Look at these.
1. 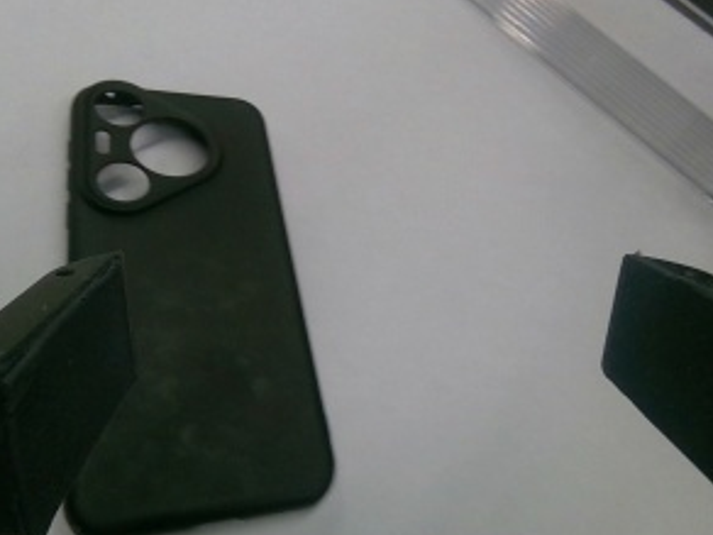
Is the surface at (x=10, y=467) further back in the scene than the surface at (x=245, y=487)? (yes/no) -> no
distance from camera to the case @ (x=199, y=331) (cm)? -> 16.8 centimetres
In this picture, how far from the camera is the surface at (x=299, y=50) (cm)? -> 27.6 centimetres
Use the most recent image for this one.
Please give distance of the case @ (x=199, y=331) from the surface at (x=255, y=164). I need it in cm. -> 7.7 centimetres
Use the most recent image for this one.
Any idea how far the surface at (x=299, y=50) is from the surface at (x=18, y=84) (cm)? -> 13.5 centimetres
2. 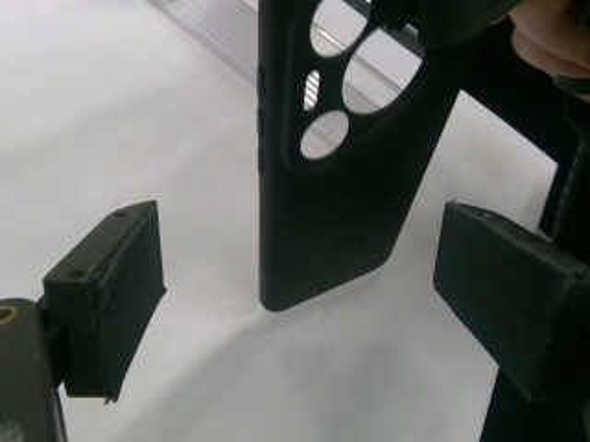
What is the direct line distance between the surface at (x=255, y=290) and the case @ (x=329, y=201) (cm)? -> 9.3 centimetres
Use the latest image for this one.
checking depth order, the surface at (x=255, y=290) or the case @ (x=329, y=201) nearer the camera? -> the case @ (x=329, y=201)
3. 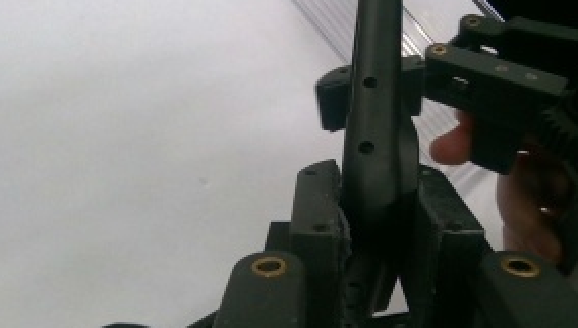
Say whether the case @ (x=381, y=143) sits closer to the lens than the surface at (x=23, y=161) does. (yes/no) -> yes
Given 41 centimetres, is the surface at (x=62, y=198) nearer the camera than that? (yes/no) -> yes
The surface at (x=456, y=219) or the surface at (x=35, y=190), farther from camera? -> the surface at (x=35, y=190)
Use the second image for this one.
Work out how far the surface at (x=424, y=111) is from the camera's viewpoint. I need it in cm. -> 15.6 centimetres
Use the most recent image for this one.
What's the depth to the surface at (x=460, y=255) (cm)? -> 7.3 centimetres
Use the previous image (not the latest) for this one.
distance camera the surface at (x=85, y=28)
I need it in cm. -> 28.8 centimetres
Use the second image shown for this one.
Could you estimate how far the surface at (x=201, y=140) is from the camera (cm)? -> 27.8 centimetres
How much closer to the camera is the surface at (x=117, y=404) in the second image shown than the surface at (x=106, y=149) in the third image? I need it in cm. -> 8.6 centimetres
